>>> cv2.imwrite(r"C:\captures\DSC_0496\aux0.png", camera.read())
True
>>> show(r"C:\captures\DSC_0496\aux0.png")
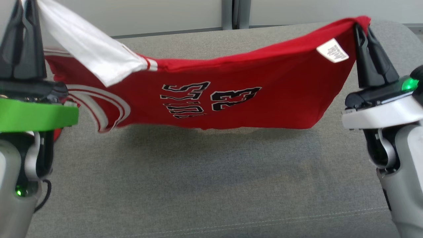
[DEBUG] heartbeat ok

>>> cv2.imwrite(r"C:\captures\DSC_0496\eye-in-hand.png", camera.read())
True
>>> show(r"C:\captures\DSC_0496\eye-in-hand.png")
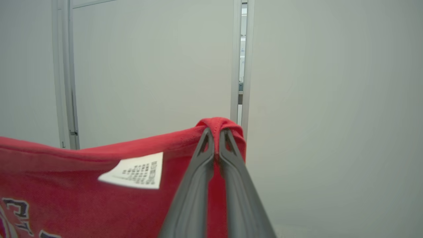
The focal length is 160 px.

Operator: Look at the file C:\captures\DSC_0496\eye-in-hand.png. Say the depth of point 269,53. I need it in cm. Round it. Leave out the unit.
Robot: 72
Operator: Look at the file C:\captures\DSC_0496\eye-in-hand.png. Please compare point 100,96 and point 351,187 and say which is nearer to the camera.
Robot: point 351,187
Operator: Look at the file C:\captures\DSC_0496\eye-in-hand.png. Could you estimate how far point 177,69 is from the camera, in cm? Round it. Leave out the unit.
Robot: 84
